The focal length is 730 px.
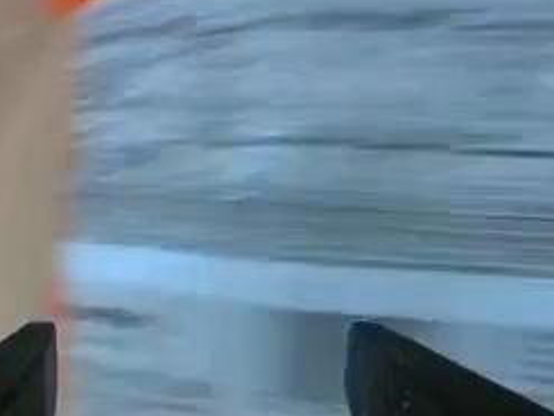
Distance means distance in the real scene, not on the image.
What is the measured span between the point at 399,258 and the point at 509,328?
2.9cm

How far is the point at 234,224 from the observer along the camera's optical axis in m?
0.187

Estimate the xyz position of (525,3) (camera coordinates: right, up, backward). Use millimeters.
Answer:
(54, 46, -178)

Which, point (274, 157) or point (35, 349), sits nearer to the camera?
point (35, 349)

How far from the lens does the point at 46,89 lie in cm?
19.9

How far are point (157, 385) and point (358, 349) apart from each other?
10.4 centimetres

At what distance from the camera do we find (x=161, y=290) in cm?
19.2

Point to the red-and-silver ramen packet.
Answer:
(410,204)

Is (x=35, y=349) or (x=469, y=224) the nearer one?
(x=35, y=349)

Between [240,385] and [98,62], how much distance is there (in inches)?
3.72

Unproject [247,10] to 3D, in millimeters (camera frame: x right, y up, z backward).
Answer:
(-8, 50, -187)

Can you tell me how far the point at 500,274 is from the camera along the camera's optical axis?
7.05 inches

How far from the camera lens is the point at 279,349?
0.187 meters

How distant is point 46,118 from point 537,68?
0.123 meters

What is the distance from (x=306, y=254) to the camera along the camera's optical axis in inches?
7.28

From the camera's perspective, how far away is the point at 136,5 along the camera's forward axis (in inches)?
7.59

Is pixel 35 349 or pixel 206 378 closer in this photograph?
pixel 35 349

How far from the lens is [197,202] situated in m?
0.189
